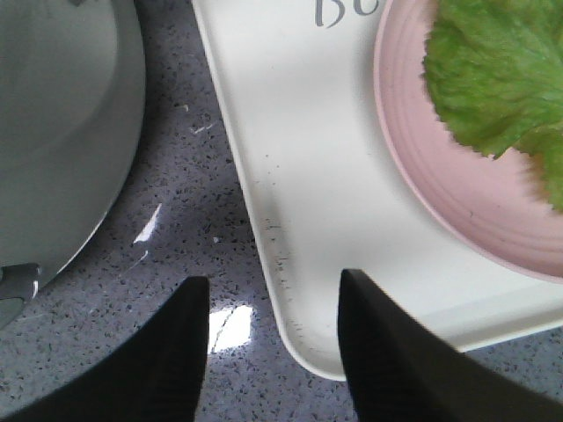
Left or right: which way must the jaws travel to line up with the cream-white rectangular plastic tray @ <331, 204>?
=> Right!
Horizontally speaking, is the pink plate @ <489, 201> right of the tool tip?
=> Yes
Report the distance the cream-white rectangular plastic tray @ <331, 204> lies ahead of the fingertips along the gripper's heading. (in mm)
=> Around 114 mm to go.
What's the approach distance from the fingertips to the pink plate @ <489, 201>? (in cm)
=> Approximately 11.2 cm.
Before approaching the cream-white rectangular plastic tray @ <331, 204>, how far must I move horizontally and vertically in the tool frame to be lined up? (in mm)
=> Go 34 mm right and 20 mm down.
